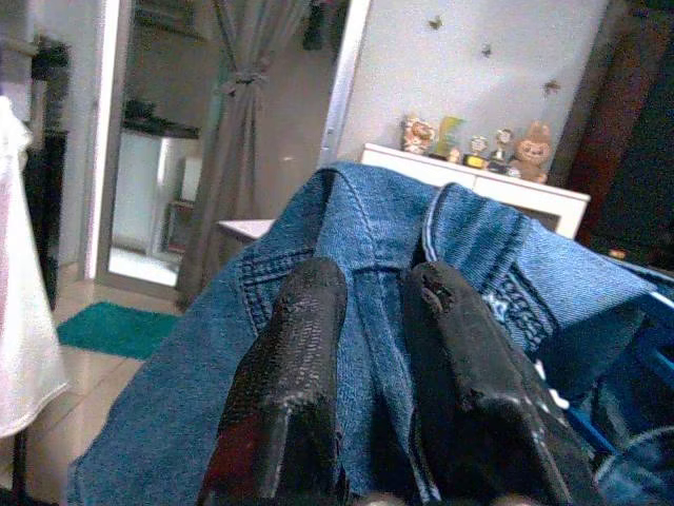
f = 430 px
How far is the point at 261,356 to the point at 321,328 (inches)?
Answer:
0.4 inches.
I'd like to know the distance between the point at 153,481 and the point at 22,325. Answer in inches.
Answer:
26.9 inches.
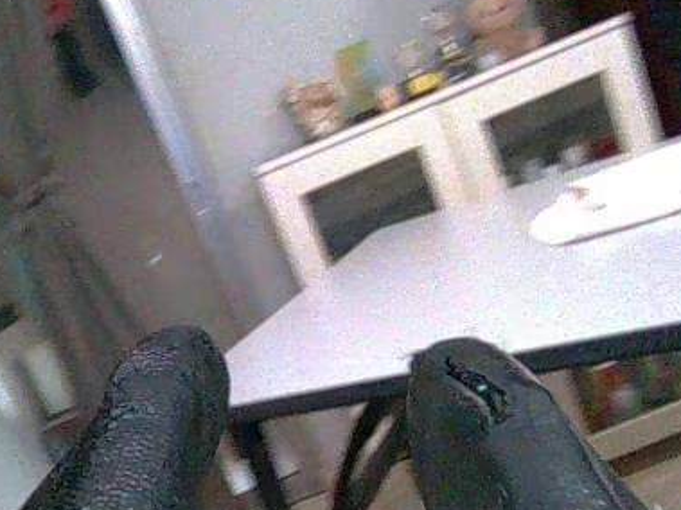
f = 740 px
How far is the point at 313,388 to the point at 114,457 (inches)?
Answer:
21.2 inches.
I'd like to know the distance between the point at 559,243 and the point at 563,198. Answer in inches.
Answer:
7.0 inches.
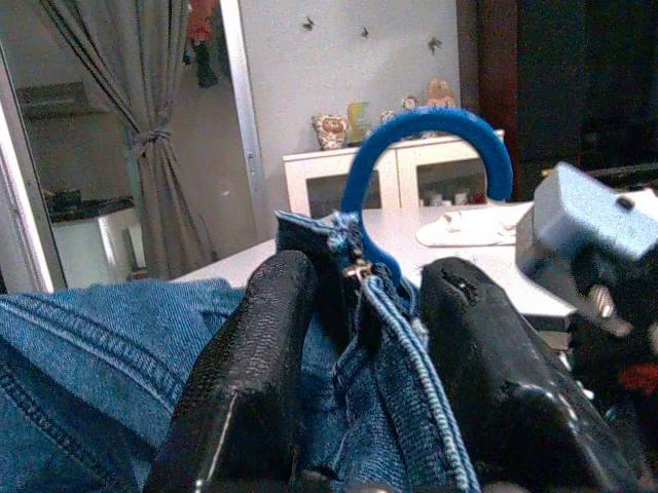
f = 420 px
How far is the point at 409,429 to the point at 109,84 (inches)?
Answer:
60.8 inches.
I'd like to know the distance between the point at 267,298 and the point at 65,372. Answer in inches.
Answer:
2.6 inches.
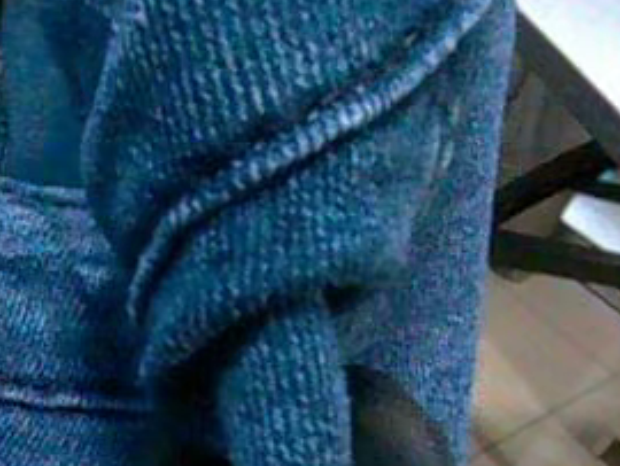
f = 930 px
How far is the point at 81,368 to the point at 336,5 (inches)?
Answer:
2.0 inches.
I'd like to know the distance between the point at 189,423 and the point at 21,359. Answer in inches.
Answer:
1.3 inches.
